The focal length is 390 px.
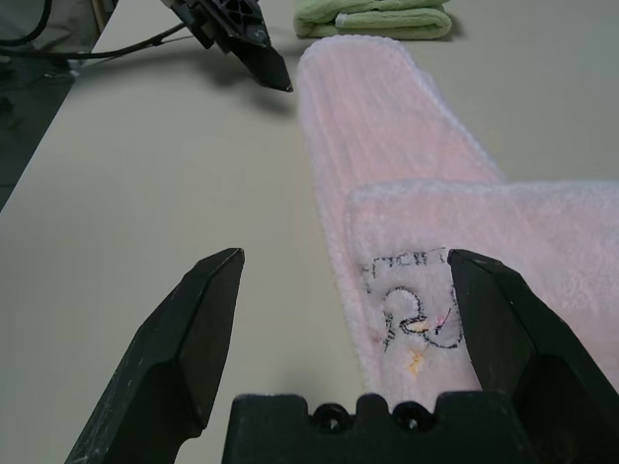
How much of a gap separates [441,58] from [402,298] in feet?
1.021

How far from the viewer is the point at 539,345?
79 millimetres

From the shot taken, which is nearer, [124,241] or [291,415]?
[291,415]

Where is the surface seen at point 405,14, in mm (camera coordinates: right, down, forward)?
(106, -241, 428)

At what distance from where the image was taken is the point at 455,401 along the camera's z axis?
0.064m

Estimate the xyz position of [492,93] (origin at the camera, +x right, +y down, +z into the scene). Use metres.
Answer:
(0.161, -0.122, 0.342)

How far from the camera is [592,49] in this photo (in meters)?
0.425

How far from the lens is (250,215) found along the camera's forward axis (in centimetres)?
22.1

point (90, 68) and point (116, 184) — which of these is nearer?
point (116, 184)

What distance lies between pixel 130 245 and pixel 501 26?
50.0 cm

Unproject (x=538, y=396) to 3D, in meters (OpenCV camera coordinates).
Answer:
(0.047, 0.034, 0.081)

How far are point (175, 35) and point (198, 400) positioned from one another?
439mm

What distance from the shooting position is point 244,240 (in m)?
0.208

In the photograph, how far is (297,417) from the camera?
0.201 ft

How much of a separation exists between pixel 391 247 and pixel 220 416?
11.3 cm

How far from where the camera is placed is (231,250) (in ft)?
0.392

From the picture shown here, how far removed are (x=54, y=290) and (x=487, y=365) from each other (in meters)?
0.185

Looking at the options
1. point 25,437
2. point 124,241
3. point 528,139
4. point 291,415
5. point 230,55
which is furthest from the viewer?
point 230,55

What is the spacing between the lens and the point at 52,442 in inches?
5.33

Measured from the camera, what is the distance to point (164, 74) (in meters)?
0.351

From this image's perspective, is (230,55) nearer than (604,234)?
No

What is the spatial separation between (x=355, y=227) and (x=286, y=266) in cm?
4.4

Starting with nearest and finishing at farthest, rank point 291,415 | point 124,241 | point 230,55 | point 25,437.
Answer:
point 291,415, point 25,437, point 124,241, point 230,55
